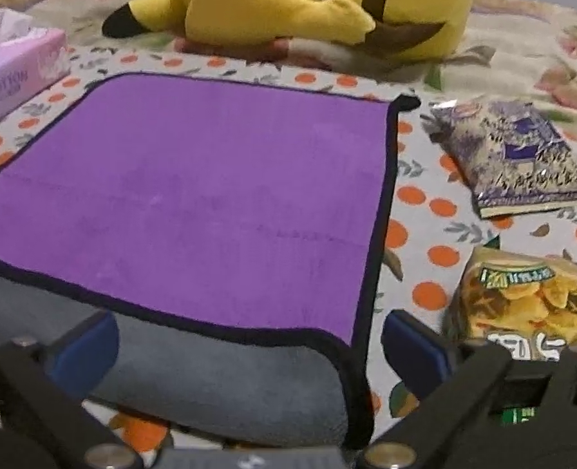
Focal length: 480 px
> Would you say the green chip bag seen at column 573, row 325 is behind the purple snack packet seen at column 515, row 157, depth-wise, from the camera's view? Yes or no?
No
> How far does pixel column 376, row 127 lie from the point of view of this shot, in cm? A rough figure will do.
39
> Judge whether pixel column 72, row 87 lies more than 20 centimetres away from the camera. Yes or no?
Yes
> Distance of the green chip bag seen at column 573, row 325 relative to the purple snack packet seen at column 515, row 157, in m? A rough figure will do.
0.16
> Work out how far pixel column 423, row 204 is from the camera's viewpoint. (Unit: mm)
324
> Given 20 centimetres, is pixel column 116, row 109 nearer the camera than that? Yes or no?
No
